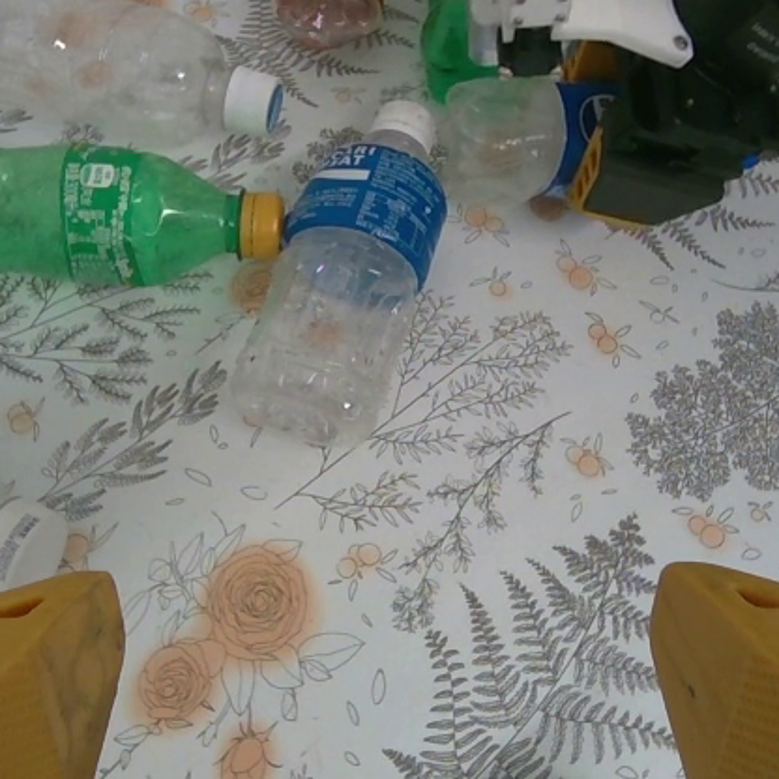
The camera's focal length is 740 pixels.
How far in front of the tool tip does the yellow cap at 261,218 sit along the approach axis, ignoring sideways offset? Tell me briefly.
240 mm from the fingertips.
Question for the scene: gripper goes 100 mm ahead in its facing direction — is the green bottle at 62,212 still beyond it? Yes or no?
Yes
Does the end effector need a leftward or rightward shift to align with the green bottle at 62,212? Tell me briefly.
Confirmed: left.
